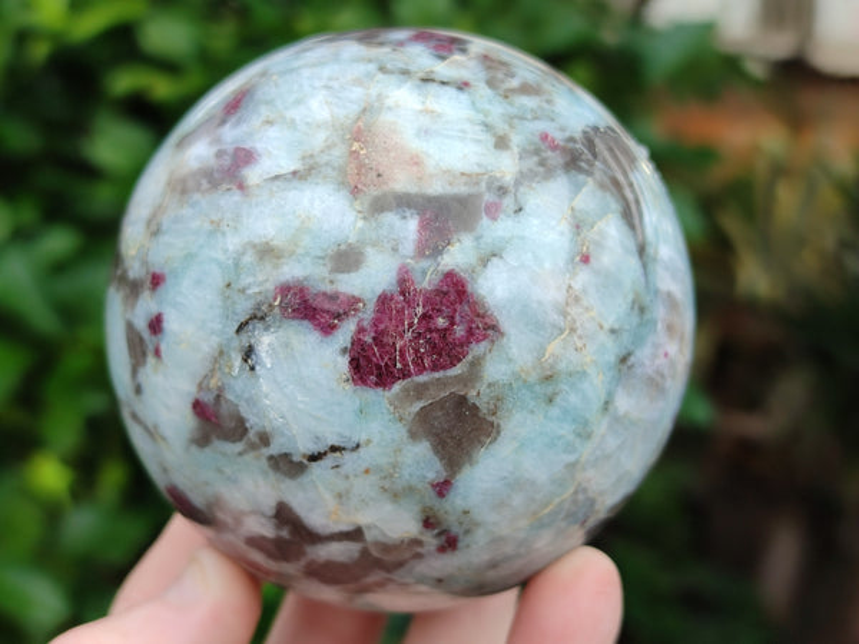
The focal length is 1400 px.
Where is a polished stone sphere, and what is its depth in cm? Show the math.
Pixel: (400, 316)
Endpoints: (120, 394), (679, 239)
Size in pixels = sqrt((679 - 120)^2 + (394 - 239)^2) = 580 px
True size ≈ 8.4 cm
Distance = focal length * true size / size in pixels = 1400 * 8.4 / 580 = 20.3 cm
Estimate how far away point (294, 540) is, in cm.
20.8
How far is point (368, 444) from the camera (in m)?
0.20
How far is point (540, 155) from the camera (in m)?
0.20
